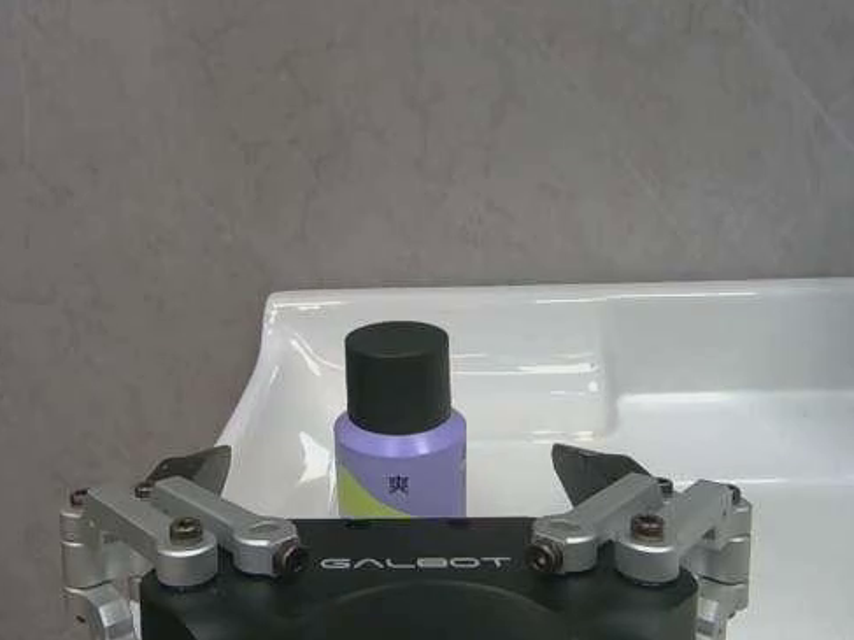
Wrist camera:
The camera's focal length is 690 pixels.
Operator: Not the length, the width: how wide is the black cap? Use meters. Number only.
Robot: 0.033
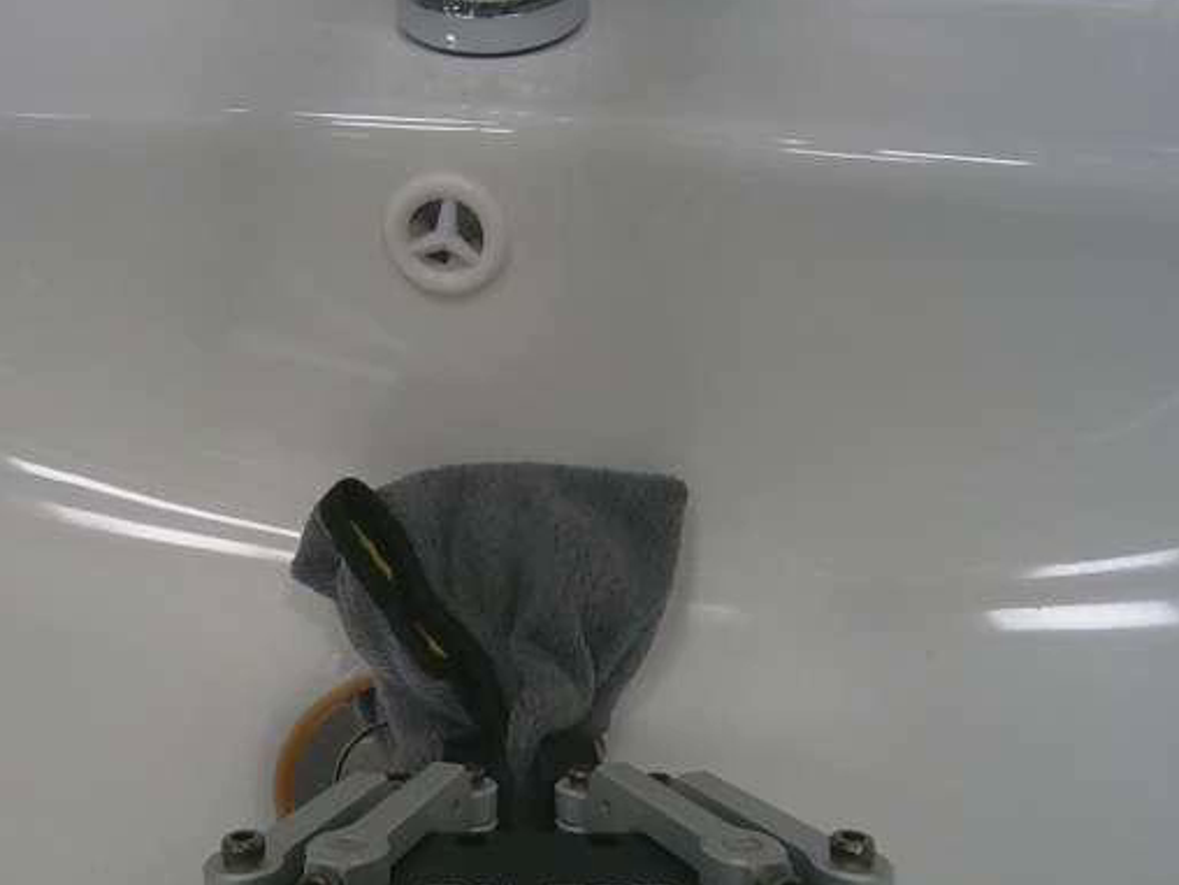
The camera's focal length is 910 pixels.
Operator: Not the length, the width: how wide is the drain @ (x=446, y=238)? Use meters. Number only.
Robot: 0.028
